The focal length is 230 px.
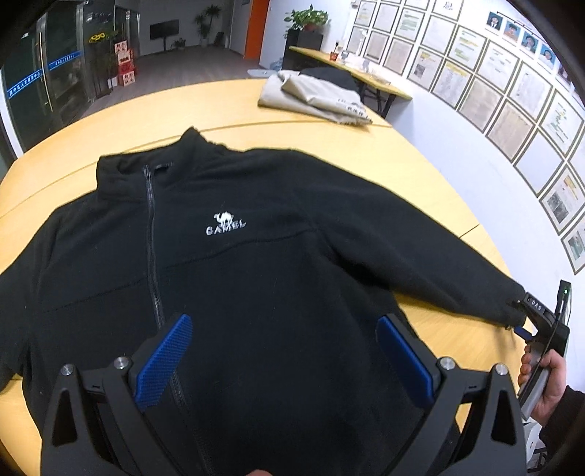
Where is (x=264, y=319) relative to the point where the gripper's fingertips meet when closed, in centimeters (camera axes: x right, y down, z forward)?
(-1.9, 3.6, 9.1)

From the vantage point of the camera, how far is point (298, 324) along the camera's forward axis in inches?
8.81

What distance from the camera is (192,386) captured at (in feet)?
0.567

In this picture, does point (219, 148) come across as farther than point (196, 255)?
Yes

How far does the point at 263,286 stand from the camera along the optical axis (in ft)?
0.790

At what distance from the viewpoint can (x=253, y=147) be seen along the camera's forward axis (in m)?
0.381

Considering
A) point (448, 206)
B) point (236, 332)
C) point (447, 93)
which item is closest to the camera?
point (236, 332)

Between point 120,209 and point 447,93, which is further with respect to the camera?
point 447,93

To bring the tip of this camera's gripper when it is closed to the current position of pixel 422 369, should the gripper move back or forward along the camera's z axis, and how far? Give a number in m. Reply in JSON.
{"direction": "back", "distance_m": 0.066}

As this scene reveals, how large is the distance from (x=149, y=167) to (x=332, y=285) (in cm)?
34.1

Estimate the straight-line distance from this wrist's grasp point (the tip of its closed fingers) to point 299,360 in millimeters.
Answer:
105

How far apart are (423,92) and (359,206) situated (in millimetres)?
1761

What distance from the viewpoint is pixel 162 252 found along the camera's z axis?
0.798ft

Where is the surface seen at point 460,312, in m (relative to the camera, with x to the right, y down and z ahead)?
(0.279, 0.099, 0.269)

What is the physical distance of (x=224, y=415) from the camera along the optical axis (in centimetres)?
16.3

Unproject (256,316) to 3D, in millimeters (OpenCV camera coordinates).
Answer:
(-28, 67, 223)

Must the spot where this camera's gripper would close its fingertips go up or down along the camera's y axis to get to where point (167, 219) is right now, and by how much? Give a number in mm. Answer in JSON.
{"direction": "up", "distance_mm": 75}

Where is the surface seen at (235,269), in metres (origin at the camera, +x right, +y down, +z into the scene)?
(-0.054, 0.021, 0.247)

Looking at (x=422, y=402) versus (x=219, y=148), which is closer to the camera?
(x=422, y=402)

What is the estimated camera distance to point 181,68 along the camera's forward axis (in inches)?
124.90

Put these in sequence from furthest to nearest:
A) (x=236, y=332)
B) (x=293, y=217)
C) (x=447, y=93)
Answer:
1. (x=447, y=93)
2. (x=293, y=217)
3. (x=236, y=332)

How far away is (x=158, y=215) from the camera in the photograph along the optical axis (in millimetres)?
270

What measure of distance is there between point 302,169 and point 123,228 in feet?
0.956

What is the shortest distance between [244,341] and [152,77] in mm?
5012

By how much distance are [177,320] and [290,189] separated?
271 millimetres

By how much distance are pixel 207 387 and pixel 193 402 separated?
0.022m

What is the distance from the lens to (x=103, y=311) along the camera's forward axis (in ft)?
0.621
